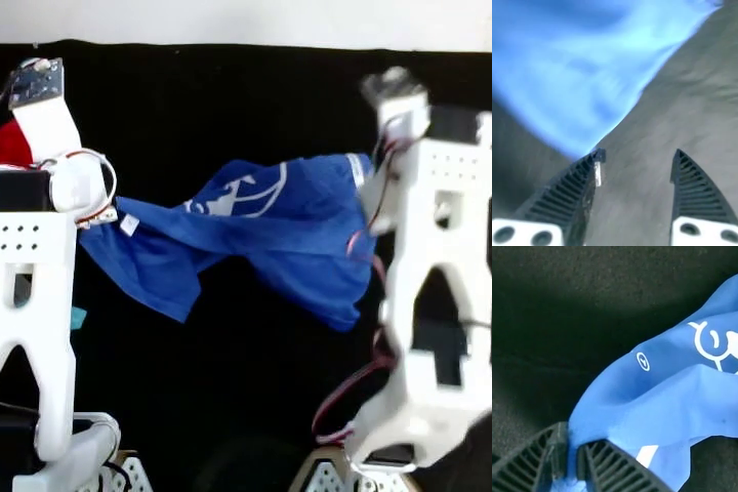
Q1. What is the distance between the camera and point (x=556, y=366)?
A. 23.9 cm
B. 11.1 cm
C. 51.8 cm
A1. A. 23.9 cm

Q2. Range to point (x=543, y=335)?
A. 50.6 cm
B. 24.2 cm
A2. B. 24.2 cm

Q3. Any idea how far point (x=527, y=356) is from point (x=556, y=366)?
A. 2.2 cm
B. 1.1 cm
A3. A. 2.2 cm

